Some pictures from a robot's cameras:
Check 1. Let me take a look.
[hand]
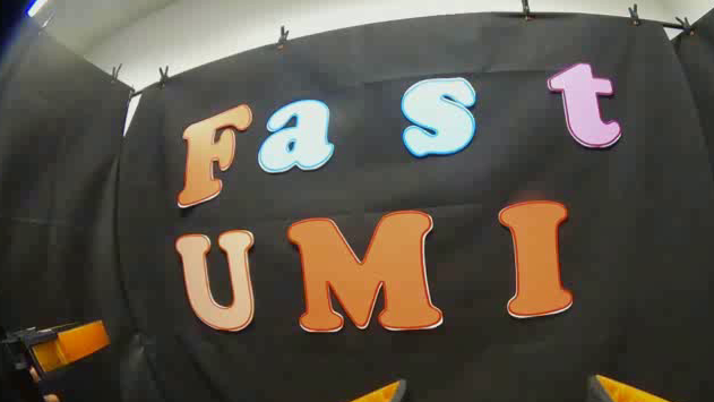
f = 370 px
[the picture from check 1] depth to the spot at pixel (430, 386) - 74 cm
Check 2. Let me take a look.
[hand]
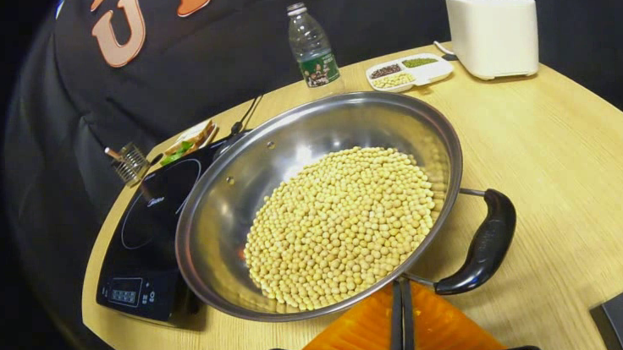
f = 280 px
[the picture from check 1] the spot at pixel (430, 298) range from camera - 77 cm
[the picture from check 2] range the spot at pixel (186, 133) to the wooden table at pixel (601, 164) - 74 cm
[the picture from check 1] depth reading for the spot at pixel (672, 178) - 65 cm
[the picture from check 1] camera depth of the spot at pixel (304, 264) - 83 cm
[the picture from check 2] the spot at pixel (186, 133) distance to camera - 60 cm
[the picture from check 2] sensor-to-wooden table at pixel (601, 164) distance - 14 cm
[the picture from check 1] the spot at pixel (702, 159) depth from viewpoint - 63 cm
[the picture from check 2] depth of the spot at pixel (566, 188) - 15 cm
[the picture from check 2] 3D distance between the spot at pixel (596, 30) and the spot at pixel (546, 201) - 69 cm
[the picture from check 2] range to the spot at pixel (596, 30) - 28 cm
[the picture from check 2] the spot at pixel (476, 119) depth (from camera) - 27 cm
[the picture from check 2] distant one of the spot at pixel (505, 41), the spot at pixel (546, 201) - The spot at pixel (505, 41)
